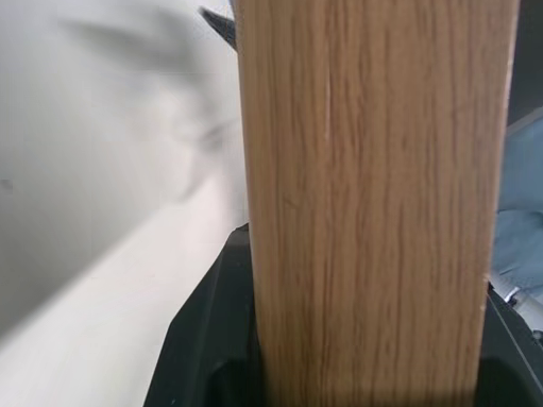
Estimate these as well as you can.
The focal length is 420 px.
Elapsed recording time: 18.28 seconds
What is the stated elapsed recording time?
18.28 seconds
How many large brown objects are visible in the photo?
There is one large brown object visible.
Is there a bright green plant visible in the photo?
No, there is no bright green plant visible in the photo.
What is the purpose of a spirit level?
A spirit level is used to check whether a surface is perfectly horizontal or vertical.
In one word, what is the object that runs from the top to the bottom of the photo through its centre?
Plank
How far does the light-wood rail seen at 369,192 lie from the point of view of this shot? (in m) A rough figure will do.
0.05
